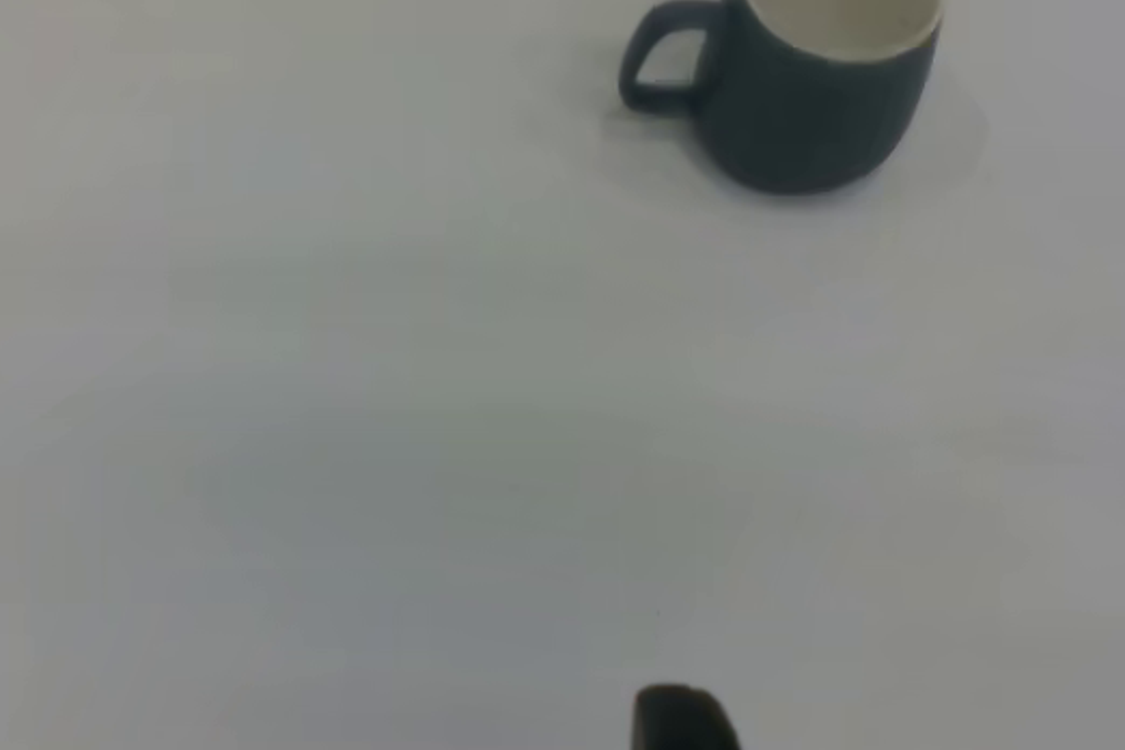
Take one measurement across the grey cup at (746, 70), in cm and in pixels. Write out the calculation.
Physical size ≈ 12.2 cm
Endpoints: (621, 70), (929, 70)
Size in the image = 929 - 621 = 308 px
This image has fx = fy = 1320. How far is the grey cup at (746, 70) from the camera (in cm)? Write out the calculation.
Depth = focal length × physical size / size in the image = 1320 × 12.2 / 308 = 52.3 cm
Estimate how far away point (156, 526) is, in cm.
50.1
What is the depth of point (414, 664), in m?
0.481
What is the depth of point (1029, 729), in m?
0.477
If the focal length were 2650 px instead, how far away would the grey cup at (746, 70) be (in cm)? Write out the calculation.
Depth = focal length × physical size / size in the image = 2650 × 12.2 / 308 = 105.0 cm
